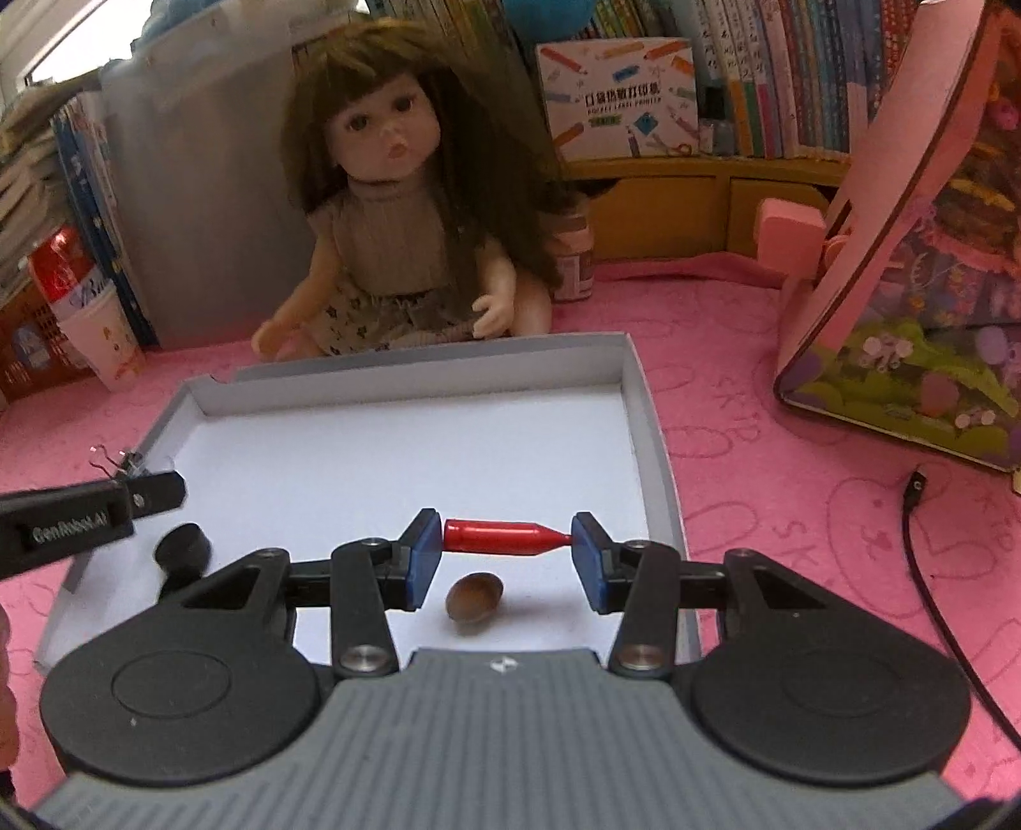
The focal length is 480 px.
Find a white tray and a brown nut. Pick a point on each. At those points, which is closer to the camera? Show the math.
White tray: pixel (646, 411), depth ≈ 20.9 cm
Brown nut: pixel (474, 596), depth ≈ 17.3 cm
Depths: 17.3 < 20.9
Closer: brown nut
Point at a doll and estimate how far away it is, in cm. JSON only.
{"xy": [390, 224], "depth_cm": 28.1}
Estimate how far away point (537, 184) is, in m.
0.28
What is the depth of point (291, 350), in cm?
30.6
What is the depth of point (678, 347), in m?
0.29
